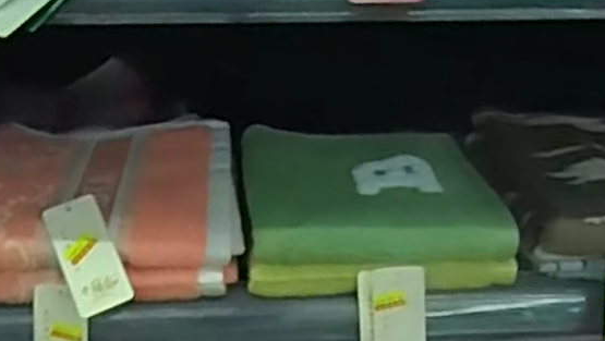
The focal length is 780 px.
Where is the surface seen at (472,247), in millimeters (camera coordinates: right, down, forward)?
(115, 52, 528)

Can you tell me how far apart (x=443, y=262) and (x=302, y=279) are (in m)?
0.10

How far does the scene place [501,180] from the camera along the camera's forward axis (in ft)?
1.95

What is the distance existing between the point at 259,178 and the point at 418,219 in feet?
0.40

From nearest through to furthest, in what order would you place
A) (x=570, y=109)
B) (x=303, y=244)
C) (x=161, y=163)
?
(x=303, y=244) < (x=161, y=163) < (x=570, y=109)

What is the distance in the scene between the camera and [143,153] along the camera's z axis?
601 millimetres

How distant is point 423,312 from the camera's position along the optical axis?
0.54 metres

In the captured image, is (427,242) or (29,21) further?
(427,242)

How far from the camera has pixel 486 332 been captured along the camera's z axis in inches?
22.03

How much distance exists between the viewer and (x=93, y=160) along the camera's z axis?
0.60 meters

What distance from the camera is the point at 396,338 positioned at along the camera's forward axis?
21.17 inches

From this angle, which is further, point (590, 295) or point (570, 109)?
point (570, 109)

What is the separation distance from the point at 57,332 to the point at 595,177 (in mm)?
401

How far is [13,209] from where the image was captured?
20.12 inches

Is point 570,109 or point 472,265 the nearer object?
point 472,265

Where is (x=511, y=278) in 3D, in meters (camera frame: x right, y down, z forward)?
(0.146, 0.075, 0.544)

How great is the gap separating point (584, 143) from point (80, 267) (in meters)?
0.39

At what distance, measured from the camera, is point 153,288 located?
520 mm

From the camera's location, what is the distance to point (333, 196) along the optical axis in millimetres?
553

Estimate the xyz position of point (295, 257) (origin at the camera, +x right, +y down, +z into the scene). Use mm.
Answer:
(-4, 58, 515)

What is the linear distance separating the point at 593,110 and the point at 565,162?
10.7 cm

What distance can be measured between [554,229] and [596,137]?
0.440ft

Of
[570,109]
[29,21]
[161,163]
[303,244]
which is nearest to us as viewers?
[29,21]
